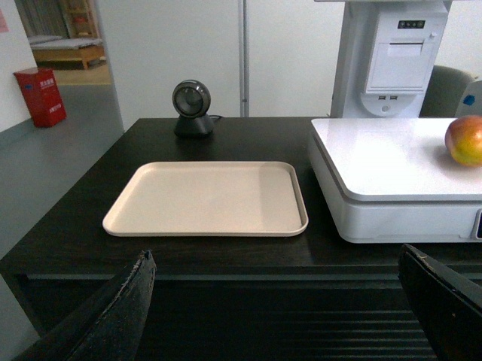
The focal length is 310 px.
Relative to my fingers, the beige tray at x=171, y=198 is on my left.
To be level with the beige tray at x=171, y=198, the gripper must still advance 356 millimeters.
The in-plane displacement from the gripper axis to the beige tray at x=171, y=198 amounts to 134 millimeters to the left and 207 millimeters down.
